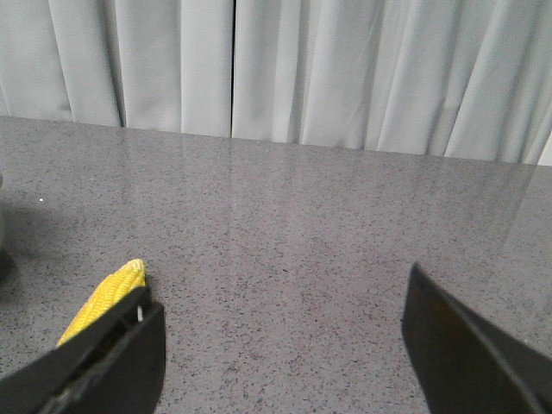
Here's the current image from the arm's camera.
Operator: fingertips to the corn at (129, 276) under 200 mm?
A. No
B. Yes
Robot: A
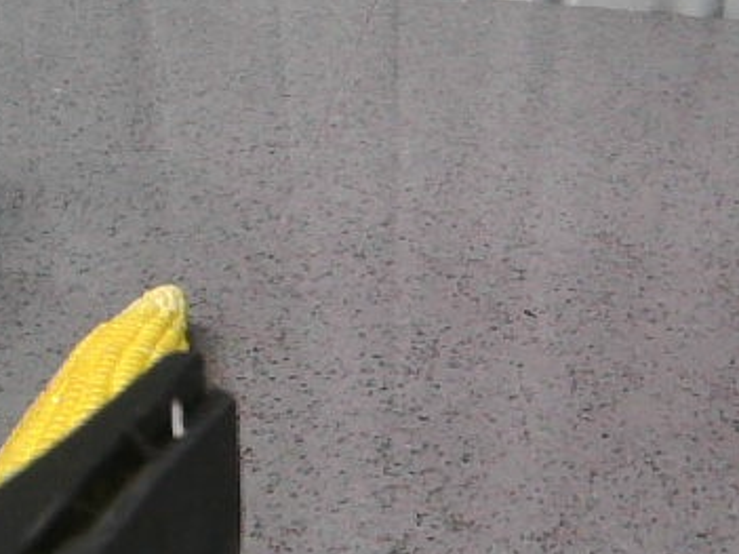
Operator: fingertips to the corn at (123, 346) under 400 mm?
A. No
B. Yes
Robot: B
